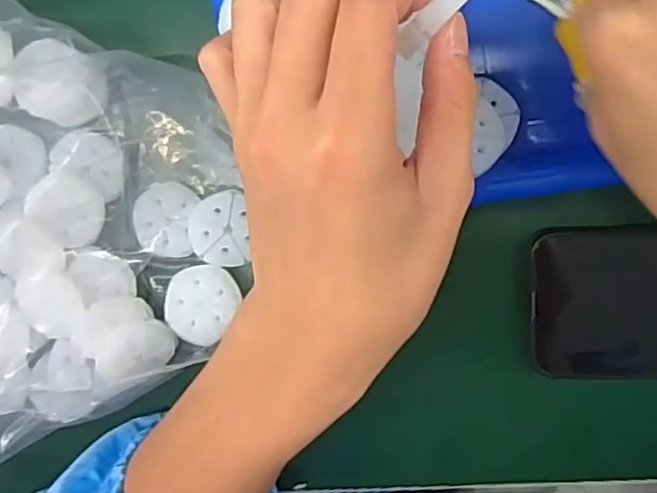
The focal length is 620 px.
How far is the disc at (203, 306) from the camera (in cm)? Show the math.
Edges: (202, 264), (202, 348)
Real size ≈ 4.3 cm
Apparent size = 348 − 264 = 84 px
Distance from the camera = focal length × real size / apparent size = 620 × 4.3 / 84 = 31.7 cm
